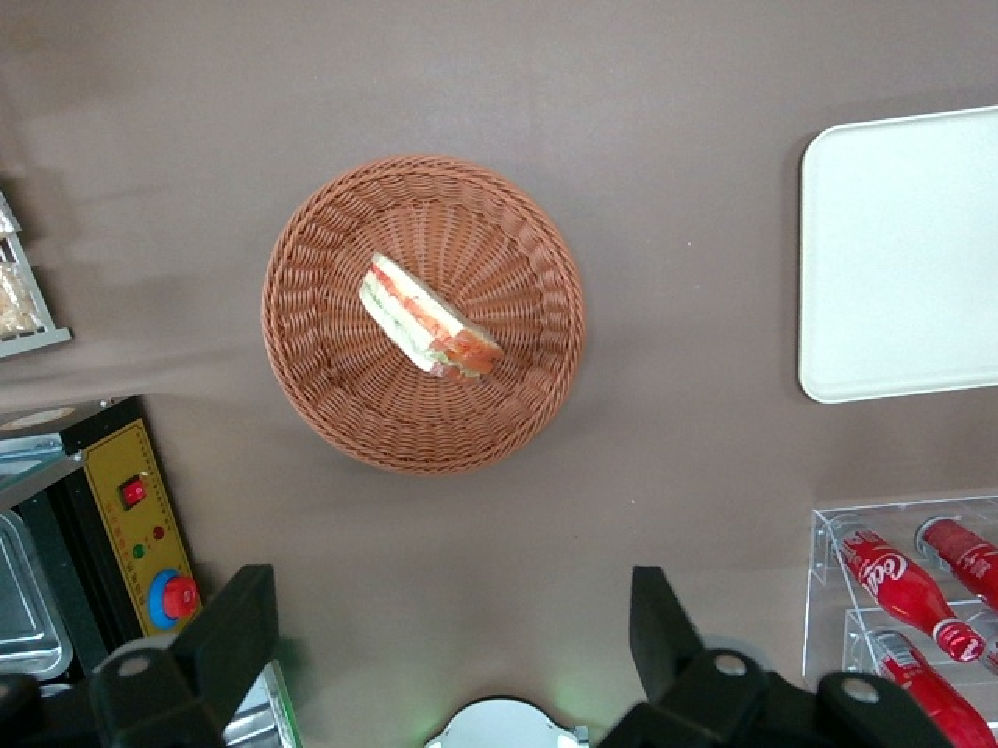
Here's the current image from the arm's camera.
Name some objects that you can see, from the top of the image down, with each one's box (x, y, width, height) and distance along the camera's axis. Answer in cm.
1. white rectangular tray: [798, 106, 200, 296], 58.8 cm
2. brown wicker basket: [262, 156, 323, 319], 56.9 cm
3. gray wire rack: [0, 195, 72, 163], 57.0 cm
4. wrapped sandwich: [359, 254, 143, 128], 48.0 cm
5. clear plastic food package: [0, 262, 44, 78], 58.9 cm
6. black yellow machine: [0, 397, 200, 286], 53.2 cm
7. clear plastic container: [803, 497, 195, 234], 68.6 cm
8. red soda bottle: [828, 514, 156, 148], 55.3 cm
9. red soda bottle: [915, 517, 83, 92], 63.2 cm
10. red soda bottle: [869, 630, 129, 118], 59.1 cm

